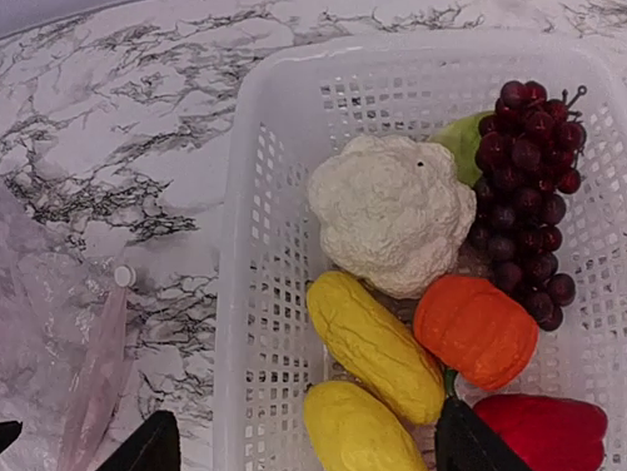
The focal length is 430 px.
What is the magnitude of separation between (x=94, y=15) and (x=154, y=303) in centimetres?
43.7

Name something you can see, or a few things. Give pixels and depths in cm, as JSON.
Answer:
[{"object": "food", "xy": [474, 330], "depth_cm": 22.4}, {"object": "white basket", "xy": [237, 330], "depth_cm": 22.4}]

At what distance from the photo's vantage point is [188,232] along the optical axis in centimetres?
36.4

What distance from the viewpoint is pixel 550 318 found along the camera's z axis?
0.859ft

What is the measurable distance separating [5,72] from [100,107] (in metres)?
0.261

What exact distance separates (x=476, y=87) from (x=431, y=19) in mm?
163

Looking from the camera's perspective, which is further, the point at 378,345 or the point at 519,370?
the point at 378,345

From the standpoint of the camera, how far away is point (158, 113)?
16.33 inches

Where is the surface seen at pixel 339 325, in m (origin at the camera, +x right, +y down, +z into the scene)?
(0.017, 0.056, 0.267)

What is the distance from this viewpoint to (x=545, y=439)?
0.206 m

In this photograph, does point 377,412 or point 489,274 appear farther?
point 489,274

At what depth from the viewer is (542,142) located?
0.828 ft

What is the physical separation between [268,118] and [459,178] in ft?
0.481

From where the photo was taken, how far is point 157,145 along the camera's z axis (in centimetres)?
40.1

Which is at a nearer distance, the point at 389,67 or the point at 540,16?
the point at 389,67

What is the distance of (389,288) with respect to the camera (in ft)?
0.921

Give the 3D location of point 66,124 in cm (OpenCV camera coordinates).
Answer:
(-28.9, -12.7, 43.8)

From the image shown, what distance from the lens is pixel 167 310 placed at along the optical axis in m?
0.344
